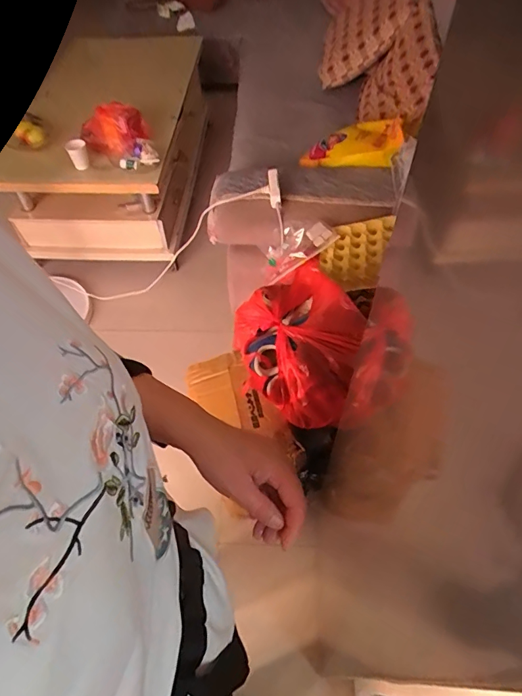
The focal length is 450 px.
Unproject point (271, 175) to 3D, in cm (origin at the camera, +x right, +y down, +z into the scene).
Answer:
(3.0, -51.0, 133.0)

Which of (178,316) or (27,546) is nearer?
(27,546)

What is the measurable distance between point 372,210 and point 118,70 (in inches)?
50.83

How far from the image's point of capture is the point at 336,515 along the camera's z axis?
1349 mm

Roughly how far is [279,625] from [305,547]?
0.206 m

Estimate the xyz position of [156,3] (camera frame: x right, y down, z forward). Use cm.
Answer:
(-52.0, -171.7, 224.6)

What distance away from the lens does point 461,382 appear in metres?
1.384

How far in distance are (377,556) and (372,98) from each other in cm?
152.0

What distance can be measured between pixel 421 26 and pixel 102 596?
173.5 cm

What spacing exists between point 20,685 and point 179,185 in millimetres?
1891

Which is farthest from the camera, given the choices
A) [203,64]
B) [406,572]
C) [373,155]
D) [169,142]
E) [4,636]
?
[203,64]

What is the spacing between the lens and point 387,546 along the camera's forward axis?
4.169 feet

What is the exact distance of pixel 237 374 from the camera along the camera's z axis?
1102 mm

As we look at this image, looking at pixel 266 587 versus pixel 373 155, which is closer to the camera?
pixel 266 587

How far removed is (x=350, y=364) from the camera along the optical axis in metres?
0.935

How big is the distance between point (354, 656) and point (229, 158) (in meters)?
1.670

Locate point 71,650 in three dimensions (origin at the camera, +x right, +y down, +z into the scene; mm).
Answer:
(-72, 114, 170)

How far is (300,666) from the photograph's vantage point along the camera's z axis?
1.114 metres

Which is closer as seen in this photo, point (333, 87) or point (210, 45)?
point (333, 87)

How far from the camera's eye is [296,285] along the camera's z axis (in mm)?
1017

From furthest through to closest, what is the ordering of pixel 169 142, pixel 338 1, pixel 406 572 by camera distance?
pixel 338 1 → pixel 169 142 → pixel 406 572

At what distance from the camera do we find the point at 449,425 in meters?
1.406

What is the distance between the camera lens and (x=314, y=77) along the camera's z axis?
1891 mm
